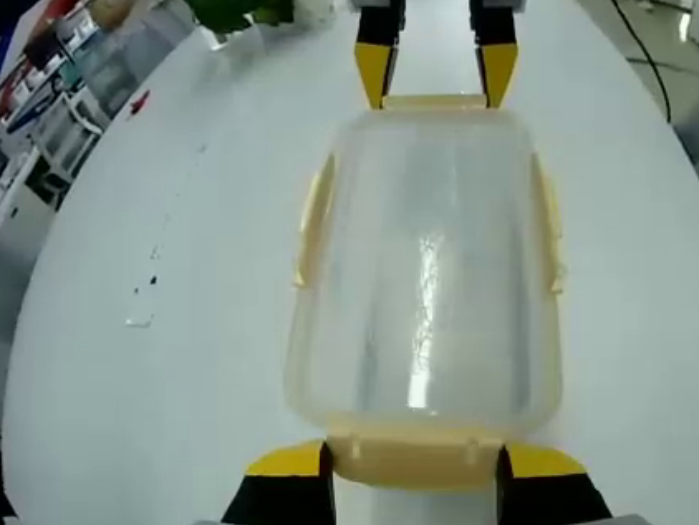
<question>What is the distance between the camera and the round white table at (141, 429) in mm? Digits only.</question>
<answer>291</answer>
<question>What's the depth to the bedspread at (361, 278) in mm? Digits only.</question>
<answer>not visible</answer>
